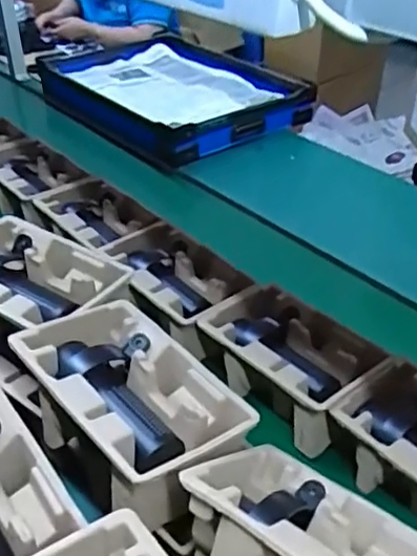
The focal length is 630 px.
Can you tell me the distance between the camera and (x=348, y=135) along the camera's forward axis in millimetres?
2437

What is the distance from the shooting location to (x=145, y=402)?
617 mm

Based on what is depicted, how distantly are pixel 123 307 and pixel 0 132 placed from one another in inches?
32.39

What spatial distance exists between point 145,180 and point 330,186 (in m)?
0.432

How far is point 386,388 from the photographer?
2.537 feet

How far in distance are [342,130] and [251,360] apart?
192.8 centimetres

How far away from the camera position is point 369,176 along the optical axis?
149.2 centimetres

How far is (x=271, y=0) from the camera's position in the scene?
0.347 meters

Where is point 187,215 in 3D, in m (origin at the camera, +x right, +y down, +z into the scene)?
(-0.049, -0.140, 1.456)

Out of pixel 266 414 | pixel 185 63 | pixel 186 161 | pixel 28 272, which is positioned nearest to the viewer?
pixel 28 272

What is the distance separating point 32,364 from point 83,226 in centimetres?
48.1

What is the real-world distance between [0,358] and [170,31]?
5.499 feet

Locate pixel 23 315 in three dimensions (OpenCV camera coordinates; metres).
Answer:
(-0.196, 0.040, 0.665)

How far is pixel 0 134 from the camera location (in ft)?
4.403

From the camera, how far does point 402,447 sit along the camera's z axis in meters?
0.676

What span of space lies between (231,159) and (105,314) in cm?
98.5

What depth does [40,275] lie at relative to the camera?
763mm

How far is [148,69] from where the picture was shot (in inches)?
74.74

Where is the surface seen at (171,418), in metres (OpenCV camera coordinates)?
(-0.036, 0.136, 0.600)

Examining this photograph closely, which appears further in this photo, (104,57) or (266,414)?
(104,57)

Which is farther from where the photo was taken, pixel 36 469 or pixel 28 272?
pixel 28 272

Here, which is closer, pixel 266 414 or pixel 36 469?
pixel 36 469

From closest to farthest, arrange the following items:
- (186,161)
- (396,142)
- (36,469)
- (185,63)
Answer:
(36,469) < (186,161) < (185,63) < (396,142)
